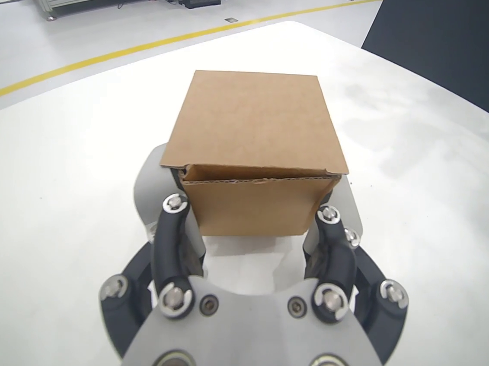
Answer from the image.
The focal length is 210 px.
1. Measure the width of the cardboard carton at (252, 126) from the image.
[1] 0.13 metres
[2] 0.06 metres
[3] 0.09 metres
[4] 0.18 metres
[3]
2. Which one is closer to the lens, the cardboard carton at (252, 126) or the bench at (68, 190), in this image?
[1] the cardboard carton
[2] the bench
[1]
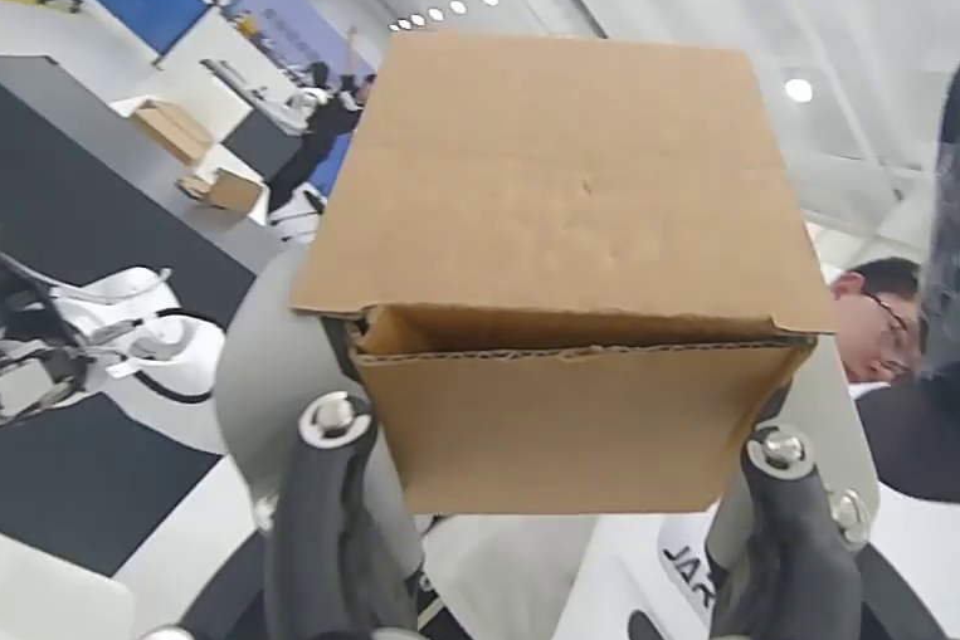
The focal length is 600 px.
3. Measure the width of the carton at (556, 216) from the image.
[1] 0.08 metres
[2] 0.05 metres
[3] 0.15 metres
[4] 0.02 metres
[1]
